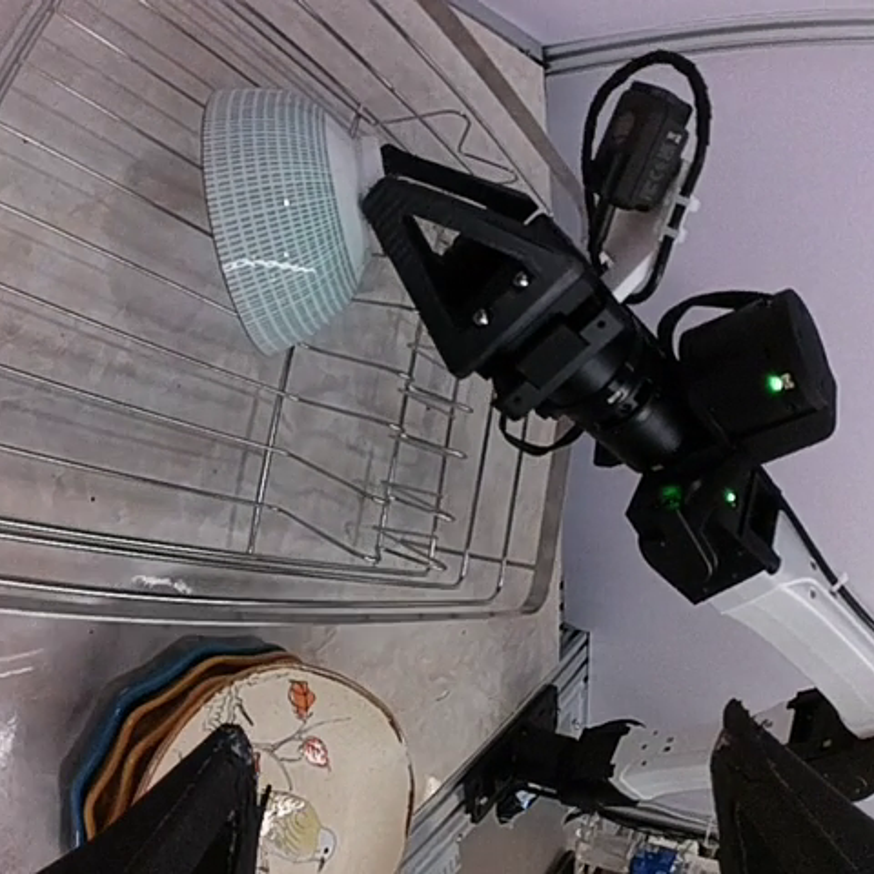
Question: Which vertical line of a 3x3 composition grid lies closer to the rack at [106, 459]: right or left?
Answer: left

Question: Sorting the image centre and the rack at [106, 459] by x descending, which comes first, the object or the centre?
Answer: the centre

